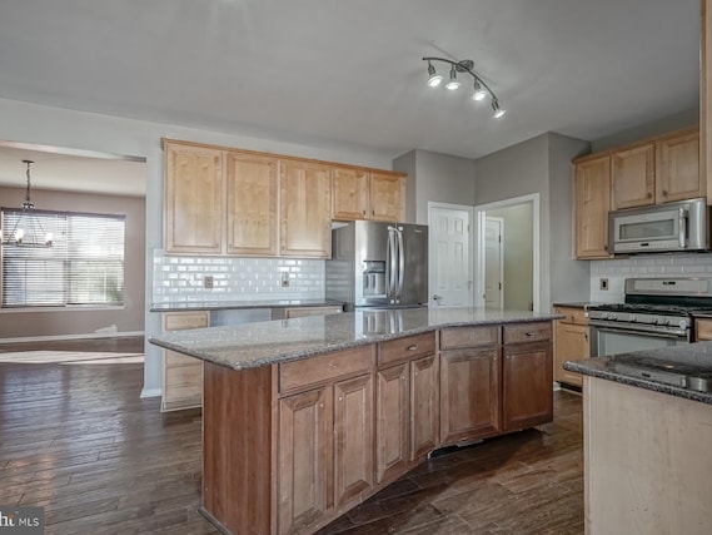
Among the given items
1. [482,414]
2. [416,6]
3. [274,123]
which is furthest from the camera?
[274,123]

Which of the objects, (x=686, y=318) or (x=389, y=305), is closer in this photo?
(x=686, y=318)

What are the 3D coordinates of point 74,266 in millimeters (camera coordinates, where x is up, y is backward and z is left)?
(24, -7324, 5057)

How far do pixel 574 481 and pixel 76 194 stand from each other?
8299 mm

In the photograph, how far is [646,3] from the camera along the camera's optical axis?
221 centimetres

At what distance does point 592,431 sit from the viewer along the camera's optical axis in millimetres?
1210

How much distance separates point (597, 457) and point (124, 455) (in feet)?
8.92

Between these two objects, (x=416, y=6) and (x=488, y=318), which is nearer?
(x=416, y=6)

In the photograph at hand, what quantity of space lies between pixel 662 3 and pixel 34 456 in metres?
4.60

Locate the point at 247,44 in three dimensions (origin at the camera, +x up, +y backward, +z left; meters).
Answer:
(1.44, -2.63, 0.70)

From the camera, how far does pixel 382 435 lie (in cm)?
207

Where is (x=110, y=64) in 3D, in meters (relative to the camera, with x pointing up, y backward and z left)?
(1.43, -2.88, 1.73)

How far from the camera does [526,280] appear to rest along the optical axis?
19.1 feet

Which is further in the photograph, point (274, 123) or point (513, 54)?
point (274, 123)

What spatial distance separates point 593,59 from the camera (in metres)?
2.80

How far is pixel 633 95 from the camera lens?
3386mm

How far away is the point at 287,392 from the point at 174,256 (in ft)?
9.73

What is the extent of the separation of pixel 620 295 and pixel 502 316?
2.17 m

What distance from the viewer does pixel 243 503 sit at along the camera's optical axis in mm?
1711

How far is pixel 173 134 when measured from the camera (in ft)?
13.4

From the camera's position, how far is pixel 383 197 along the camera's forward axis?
15.8ft

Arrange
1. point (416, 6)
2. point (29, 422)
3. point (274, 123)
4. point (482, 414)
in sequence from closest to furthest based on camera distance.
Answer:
point (416, 6) → point (482, 414) → point (29, 422) → point (274, 123)

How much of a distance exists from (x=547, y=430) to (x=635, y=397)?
2.23 m
